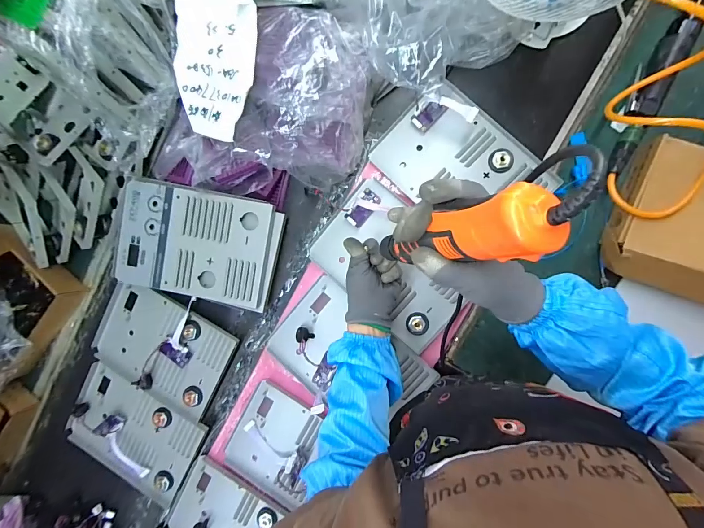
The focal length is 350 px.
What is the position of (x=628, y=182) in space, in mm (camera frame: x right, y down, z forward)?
(430, -127, 541)

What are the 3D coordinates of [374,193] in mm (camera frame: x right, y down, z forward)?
(38, -121, 597)

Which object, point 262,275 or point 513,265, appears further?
point 262,275

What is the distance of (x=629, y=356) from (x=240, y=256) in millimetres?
532

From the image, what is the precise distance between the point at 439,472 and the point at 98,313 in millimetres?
702

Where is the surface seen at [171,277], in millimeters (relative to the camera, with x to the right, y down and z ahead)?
(-318, 24, 610)

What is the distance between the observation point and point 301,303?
0.633m

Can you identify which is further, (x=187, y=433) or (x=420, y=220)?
(x=187, y=433)

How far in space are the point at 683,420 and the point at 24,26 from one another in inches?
32.00

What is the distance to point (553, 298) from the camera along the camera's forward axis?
0.323 meters

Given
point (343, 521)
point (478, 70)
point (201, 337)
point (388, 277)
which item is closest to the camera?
point (343, 521)

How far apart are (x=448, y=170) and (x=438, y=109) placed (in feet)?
0.339

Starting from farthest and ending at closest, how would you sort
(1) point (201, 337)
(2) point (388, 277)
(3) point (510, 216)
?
(1) point (201, 337) → (2) point (388, 277) → (3) point (510, 216)

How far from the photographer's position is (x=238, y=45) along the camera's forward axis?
0.483 m

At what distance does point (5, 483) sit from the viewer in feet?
2.276

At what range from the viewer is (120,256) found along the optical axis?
609 mm

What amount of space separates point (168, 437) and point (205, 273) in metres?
0.327

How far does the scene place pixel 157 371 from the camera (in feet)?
2.182

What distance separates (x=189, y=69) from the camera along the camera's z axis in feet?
1.707

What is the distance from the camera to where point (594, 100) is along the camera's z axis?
22.16 inches

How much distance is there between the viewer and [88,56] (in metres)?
0.430

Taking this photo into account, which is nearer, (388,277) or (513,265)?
(513,265)

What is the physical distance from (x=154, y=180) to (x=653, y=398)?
0.735 meters
